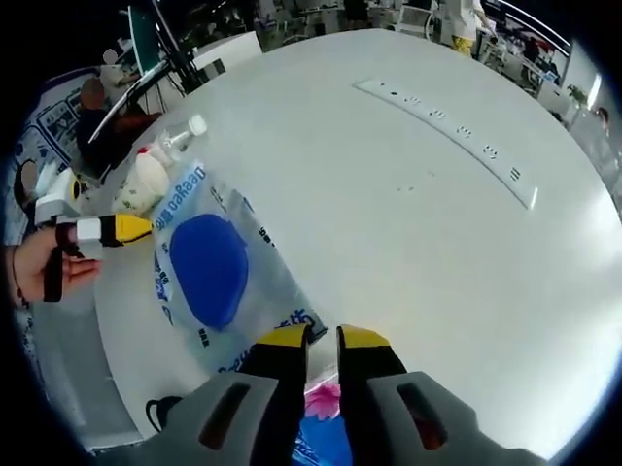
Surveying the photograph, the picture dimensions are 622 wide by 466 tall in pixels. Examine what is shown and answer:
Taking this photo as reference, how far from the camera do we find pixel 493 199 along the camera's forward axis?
150 millimetres

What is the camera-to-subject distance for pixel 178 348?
0.136 metres

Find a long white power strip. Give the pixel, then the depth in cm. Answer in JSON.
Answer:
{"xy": [451, 131], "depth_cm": 19.1}

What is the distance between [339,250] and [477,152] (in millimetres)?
204

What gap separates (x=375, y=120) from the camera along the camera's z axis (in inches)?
8.24

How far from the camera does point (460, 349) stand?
10.9 cm

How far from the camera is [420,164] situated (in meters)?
0.176

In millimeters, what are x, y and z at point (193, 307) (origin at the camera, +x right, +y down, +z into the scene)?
(-106, 59, 139)

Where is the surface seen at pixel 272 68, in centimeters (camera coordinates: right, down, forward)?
(-11.1, -38.3, 34.2)

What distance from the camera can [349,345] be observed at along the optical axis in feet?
0.285

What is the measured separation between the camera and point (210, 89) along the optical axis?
361mm

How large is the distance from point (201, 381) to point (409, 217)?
0.751 ft

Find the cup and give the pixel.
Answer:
(135,184)

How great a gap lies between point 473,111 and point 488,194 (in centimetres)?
17.8

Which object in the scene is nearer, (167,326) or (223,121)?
(167,326)

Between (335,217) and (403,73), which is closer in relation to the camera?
(335,217)

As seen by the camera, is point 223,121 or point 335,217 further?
point 223,121

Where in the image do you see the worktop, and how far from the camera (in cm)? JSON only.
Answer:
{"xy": [407, 223], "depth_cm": 15.5}

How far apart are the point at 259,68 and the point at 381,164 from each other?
0.441 meters

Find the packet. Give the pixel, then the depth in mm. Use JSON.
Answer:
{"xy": [209, 273], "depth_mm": 147}

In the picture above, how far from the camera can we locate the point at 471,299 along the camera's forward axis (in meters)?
0.122
